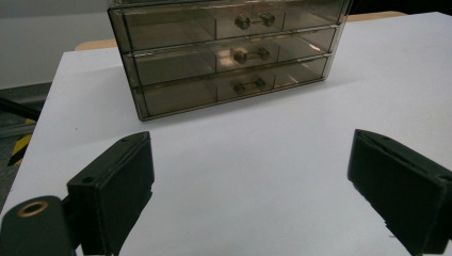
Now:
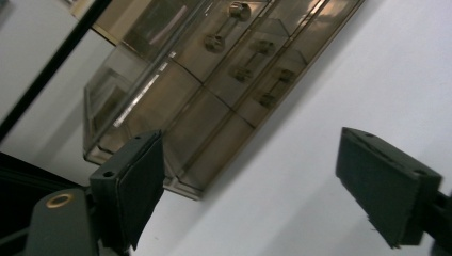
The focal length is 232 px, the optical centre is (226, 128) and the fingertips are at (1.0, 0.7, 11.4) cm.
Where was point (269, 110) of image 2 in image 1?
[236, 96]
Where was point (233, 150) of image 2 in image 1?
[192, 105]
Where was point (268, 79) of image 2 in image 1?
[247, 76]
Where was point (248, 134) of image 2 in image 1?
[209, 103]
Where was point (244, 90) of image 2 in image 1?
[232, 68]
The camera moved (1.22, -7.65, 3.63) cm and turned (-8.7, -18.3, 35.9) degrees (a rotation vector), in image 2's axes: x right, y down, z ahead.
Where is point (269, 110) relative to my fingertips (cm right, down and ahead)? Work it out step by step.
In image 1: (236, 96)
Lens distortion: small
With the camera's turn undone = (236, 96) rotated by (8.7, 18.3, -35.9) degrees = (276, 35)
Shift in y = 35 - 110 = -75 px
Pixels from centre = 35 - 128 = -93 px
Depth = (focal length × move down - pixels from centre × move ahead) / shift = (232 × (-7.65) - (-93) × 3.63) / (-75) = (-1774.8 - (-337.59)) / (-75) = -1437.21 / (-75) = 19.2 cm
Right of the camera = (x - centre x) × depth / focal length = (269 - 226) × 19.2 / 232 = 3.6 cm
Down from the camera = (y - centre y) × depth / focal length = (110 - 128) × 19.2 / 232 = -1.5 cm
Offset = (right, down, depth) - fingertips = (3.6, -1.5, 19.2) - (1.0, 0.7, 11.4) = (2.6, -2.2, 7.8) cm
Would the fingertips close on that exact spot? no
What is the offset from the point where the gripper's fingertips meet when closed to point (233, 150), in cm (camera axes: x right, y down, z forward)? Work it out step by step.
In image 1: (192, 105)
Lens distortion: small
With the camera's turn undone = (192, 105) rotated by (8.7, 18.3, -35.9) degrees = (244, 73)
Shift in y = 73 - 150 = -77 px
Pixels from centre = 73 - 128 = -55 px
Depth = (focal length × move down - pixels from centre × move ahead) / shift = (232 × (-7.65) - (-55) × 3.63) / (-77) = (-1774.8 - (-199.65)) / (-77) = -1575.15 / (-77) = 20.5 cm
Right of the camera = (x - centre x) × depth / focal length = (233 - 226) × 20.5 / 232 = 0.6 cm
Down from the camera = (y - centre y) × depth / focal length = (150 - 128) × 20.5 / 232 = 1.9 cm
Offset = (right, down, depth) - fingertips = (0.6, 1.9, 20.5) - (1.0, 0.7, 11.4) = (-0.4, 1.2, 9.1) cm
Would the fingertips close on that exact spot? no
